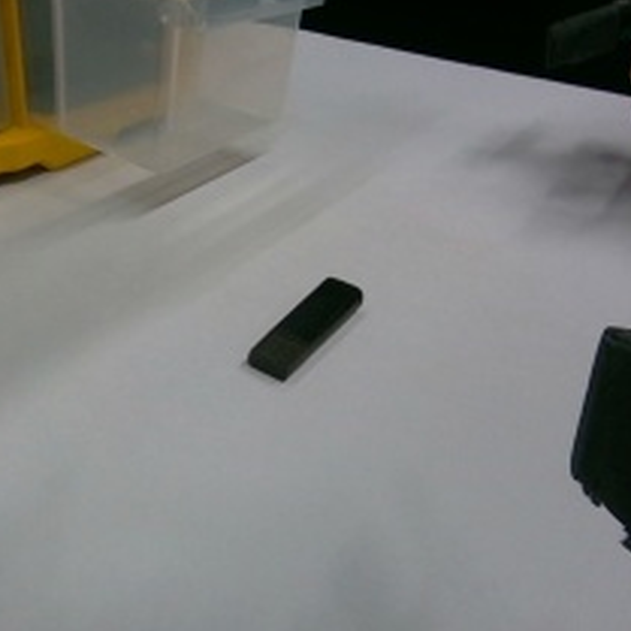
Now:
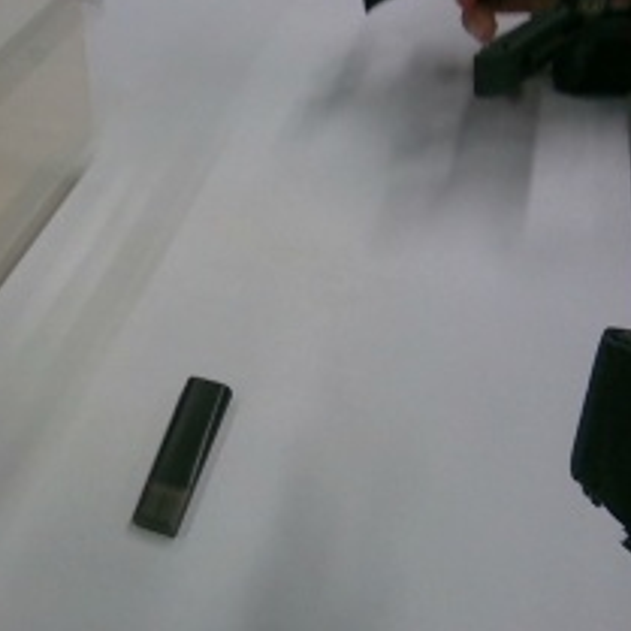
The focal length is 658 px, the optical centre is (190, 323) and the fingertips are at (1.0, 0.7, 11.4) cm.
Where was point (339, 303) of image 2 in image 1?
[476, 273]
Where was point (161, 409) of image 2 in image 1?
[294, 295]
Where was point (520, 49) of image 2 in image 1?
out of view
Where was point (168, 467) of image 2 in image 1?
[292, 326]
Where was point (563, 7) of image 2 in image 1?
out of view
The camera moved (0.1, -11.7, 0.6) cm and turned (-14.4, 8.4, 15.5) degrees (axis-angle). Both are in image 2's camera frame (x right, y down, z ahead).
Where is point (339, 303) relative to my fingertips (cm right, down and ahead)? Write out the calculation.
Same point in image 1: (476, 273)
Lens distortion: small
Corrected for the turn = (476, 273) rotated by (14.4, -8.4, -15.5) degrees = (336, 44)
Disparity in y = 44 - 303 = -259 px
Pixels from centre = 44 - 323 = -279 px
Depth = (focal length · move down - pixels from centre · move ahead) / disparity = (658 · (-11.7) - (-279) · 0.6) / (-259) = (-7698.6 - (-167.4)) / (-259) = -7531.2 / (-259) = 29.1 cm
Right of the camera = (x - centre x) · depth / focal length = (339 - 190) · 29.1 / 658 = 6.6 cm
Down from the camera = (y - centre y) · depth / focal length = (303 - 323) · 29.1 / 658 = -0.9 cm
From the fingertips = (right, down, depth) - fingertips = (6.6, -0.9, 29.1) - (1.0, 0.7, 11.4) = (5.6, -1.6, 17.7) cm
If I closed now, would that point be between the fingertips? no
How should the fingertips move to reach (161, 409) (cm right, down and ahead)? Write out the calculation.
Same point in image 1: (294, 295)
Lens distortion: small
Corrected for the turn = (294, 295) rotated by (14.4, -8.4, -15.5) degrees = (165, 112)
Disparity in y = 112 - 409 = -297 px
Pixels from centre = 112 - 323 = -211 px
Depth = (focal length · move down - pixels from centre · move ahead) / disparity = (658 · (-11.7) - (-211) · 0.6) / (-297) = (-7698.6 - (-126.6)) / (-297) = -7572 / (-297) = 25.5 cm
Right of the camera = (x - centre x) · depth / focal length = (161 - 190) · 25.5 / 658 = -1.1 cm
Down from the camera = (y - centre y) · depth / focal length = (409 - 323) · 25.5 / 658 = 3.3 cm
From the fingertips = (right, down, depth) - fingertips = (-1.1, 3.3, 25.5) - (1.0, 0.7, 11.4) = (-2.1, 2.6, 14.1) cm
If I closed now, would that point be between the fingertips? no
